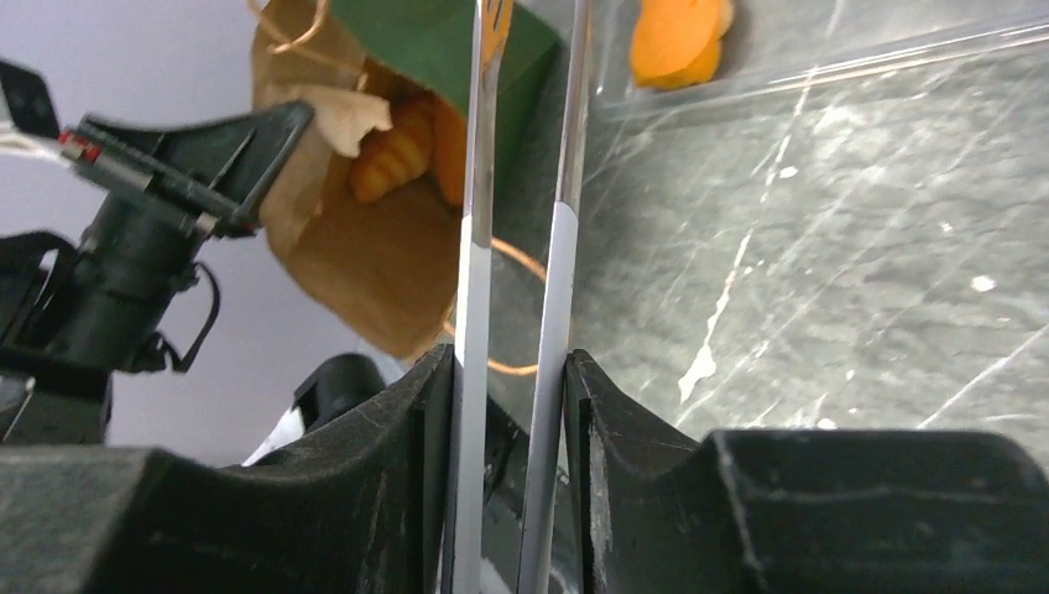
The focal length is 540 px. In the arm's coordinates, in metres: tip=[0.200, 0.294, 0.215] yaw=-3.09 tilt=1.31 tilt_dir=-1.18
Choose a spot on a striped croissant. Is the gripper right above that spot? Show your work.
Striped croissant: pixel (395, 157)
Going straight down, the gripper lands at: (838, 399)
Offset right in the picture ≈ -0.278 m
Offset up in the picture ≈ 0.216 m
Picture right, in the arm's axes = (cos(yaw), sin(yaw)) = (cos(-3.09), sin(-3.09)) = (-0.999, -0.052)
Picture up, in the arm's axes = (-sin(yaw), cos(yaw)) = (0.052, -0.999)
Move = offset right × picture right + offset up × picture up = -0.278 × (-0.999, -0.052) + 0.216 × (0.052, -0.999) = (0.289, -0.201) m
Target = tip + move = (0.200, 0.294) + (0.289, -0.201) = (0.489, 0.093) m
Length of the move = √(0.289² + (-0.201)²) = 0.352 m
Lined up (within 0.02 m)? 0.352 ≥ 0.02, so no
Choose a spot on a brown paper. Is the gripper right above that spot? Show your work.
Brown paper: pixel (369, 254)
Going straight down, the gripper lands at: (838, 399)
Offset right in the picture ≈ -0.272 m
Offset up in the picture ≈ 0.121 m
Picture right, in the arm's axes = (cos(yaw), sin(yaw)) = (cos(-3.09), sin(-3.09)) = (-0.999, -0.052)
Picture up, in the arm's axes = (-sin(yaw), cos(yaw)) = (0.052, -0.999)
Move = offset right × picture right + offset up × picture up = -0.272 × (-0.999, -0.052) + 0.121 × (0.052, -0.999) = (0.278, -0.107) m
Target = tip + move = (0.200, 0.294) + (0.278, -0.107) = (0.478, 0.187) m
Length of the move = √(0.278² + (-0.107)²) = 0.298 m
Lined up (within 0.02 m)? 0.298 ≥ 0.02, so no
